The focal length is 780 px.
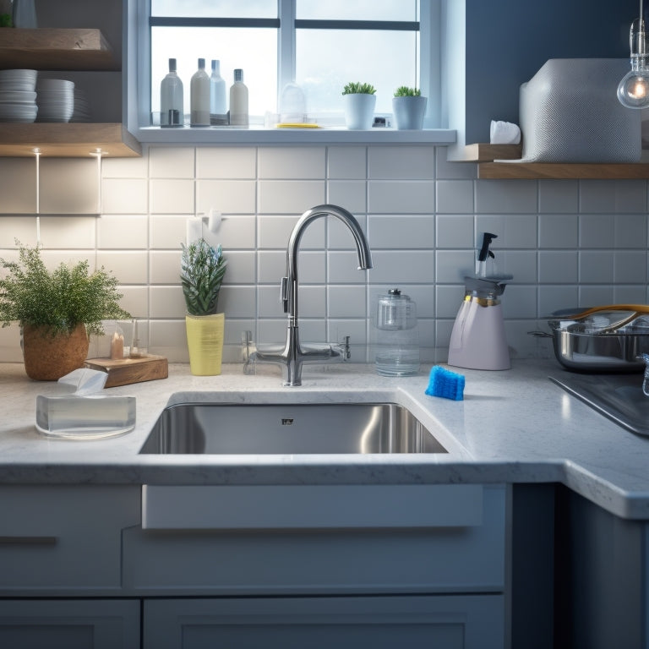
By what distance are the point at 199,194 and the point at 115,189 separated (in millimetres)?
218

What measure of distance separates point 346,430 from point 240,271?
1.84ft

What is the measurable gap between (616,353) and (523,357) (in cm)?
35

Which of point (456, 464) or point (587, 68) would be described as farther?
point (587, 68)

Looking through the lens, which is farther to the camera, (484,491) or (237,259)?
(237,259)

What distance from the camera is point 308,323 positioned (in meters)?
2.08

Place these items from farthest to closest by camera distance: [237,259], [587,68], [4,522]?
[237,259], [587,68], [4,522]

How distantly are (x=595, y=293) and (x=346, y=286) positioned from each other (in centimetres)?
67

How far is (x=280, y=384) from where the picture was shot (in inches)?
70.9

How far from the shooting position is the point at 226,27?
212 centimetres

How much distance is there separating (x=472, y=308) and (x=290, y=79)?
801mm

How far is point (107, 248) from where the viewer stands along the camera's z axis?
2.04 m

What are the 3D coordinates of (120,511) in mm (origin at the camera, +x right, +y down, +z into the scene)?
(-304, 279, 1164)

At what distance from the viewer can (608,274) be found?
210cm

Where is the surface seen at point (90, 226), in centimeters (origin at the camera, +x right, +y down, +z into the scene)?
(-61, -25, 203)

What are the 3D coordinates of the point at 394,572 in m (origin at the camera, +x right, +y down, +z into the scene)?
(0.10, 0.37, 1.17)

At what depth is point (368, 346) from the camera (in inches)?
82.0

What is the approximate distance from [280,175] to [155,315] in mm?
495

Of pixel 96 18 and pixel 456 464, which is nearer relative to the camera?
pixel 456 464

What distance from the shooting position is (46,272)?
1878 mm

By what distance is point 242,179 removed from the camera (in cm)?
204

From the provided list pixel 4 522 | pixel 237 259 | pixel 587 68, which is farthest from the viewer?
pixel 237 259

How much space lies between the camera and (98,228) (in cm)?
203
